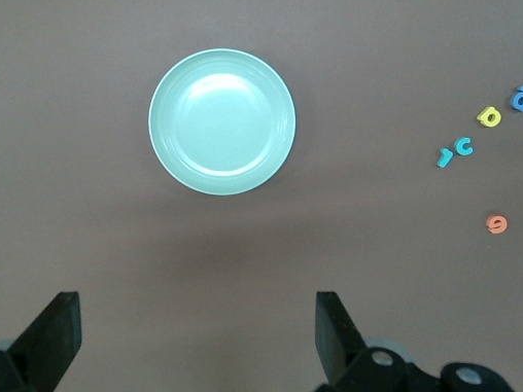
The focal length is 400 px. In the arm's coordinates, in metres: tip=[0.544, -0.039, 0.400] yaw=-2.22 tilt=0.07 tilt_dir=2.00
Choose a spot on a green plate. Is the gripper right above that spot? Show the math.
Green plate: at (222, 121)
Where the gripper would land: (226, 150)
Offset right in the image: about -0.007 m
Offset up in the image: about 0.040 m
Image right, in the arm's axes = (cos(yaw), sin(yaw)) = (cos(-2.22), sin(-2.22)) = (-0.605, -0.797)
Image up, in the arm's axes = (-sin(yaw), cos(yaw)) = (0.797, -0.605)
Move = offset right * image right + offset up * image up = -0.007 * (-0.605, -0.797) + 0.040 * (0.797, -0.605) = (0.036, -0.019) m
Target = tip + move = (0.544, -0.039) + (0.036, -0.019) = (0.580, -0.058) m
Length of the move = sqrt(0.036^2 + (-0.019)^2) = 0.041 m
Lined up (within 0.02 m)? 0.041 >= 0.02, so no
